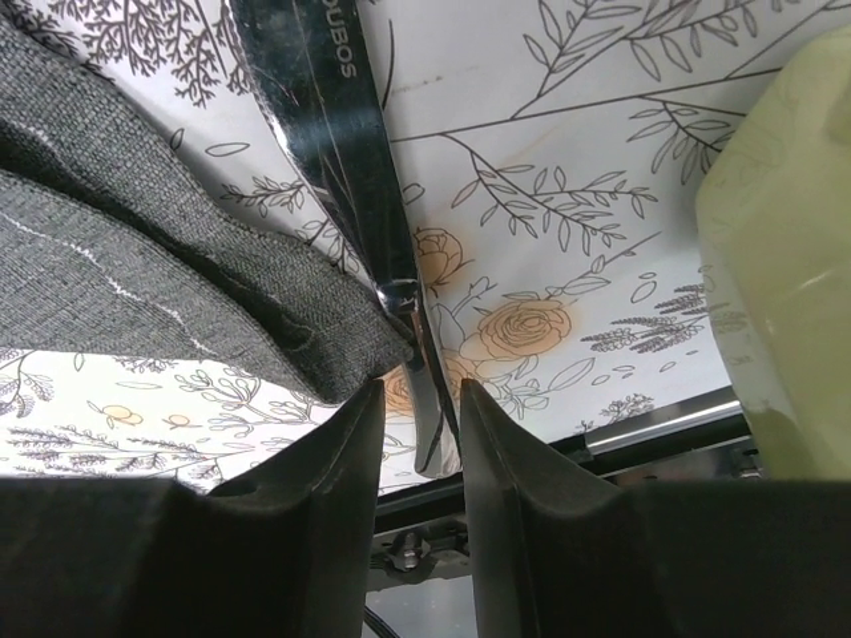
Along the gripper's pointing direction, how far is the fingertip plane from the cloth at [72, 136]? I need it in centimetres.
The cloth at [72, 136] is 1.0 cm ahead.
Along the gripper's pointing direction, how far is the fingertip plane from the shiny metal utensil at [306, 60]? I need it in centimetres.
The shiny metal utensil at [306, 60] is 1.2 cm ahead.
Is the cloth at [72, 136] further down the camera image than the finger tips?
No.
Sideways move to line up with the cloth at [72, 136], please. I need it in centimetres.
Approximately 6.7 cm to the left.
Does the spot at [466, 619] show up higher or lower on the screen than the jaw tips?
The spot at [466, 619] is lower in the picture.
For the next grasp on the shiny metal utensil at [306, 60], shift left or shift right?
Left for the shiny metal utensil at [306, 60].
